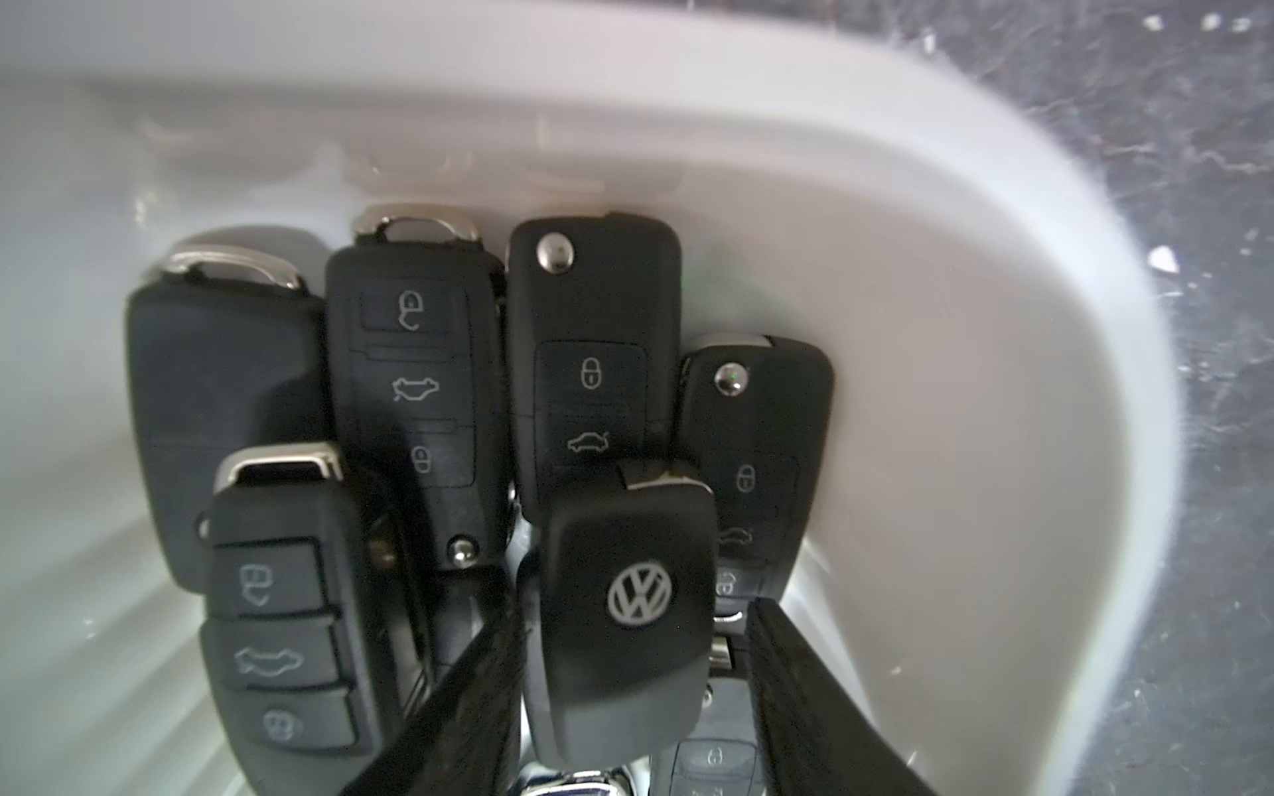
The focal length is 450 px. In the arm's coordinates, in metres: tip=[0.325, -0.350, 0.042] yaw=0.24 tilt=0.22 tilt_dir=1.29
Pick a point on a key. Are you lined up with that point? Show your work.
Key: at (629, 641)
Spot straight below the gripper: (636, 633)
Error right in the image ≈ -0.002 m
Error up in the image ≈ 0.011 m
Image right, in the arm's axes = (cos(yaw), sin(yaw)) = (cos(0.24), sin(0.24)) = (0.971, 0.238)
Image up, in the arm's axes = (-sin(yaw), cos(yaw)) = (-0.238, 0.971)
Move = error right × image right + error up × image up = -0.002 × (0.971, 0.238) + 0.011 × (-0.238, 0.971) = (-0.005, 0.010) m
Target = tip + move = (0.325, -0.350) + (-0.005, 0.010) = (0.320, -0.340) m
Distance to move = √((-0.005)² + 0.010²) = 0.011 m
Lined up (within 0.02 m)? 0.011 < 0.02, so yes
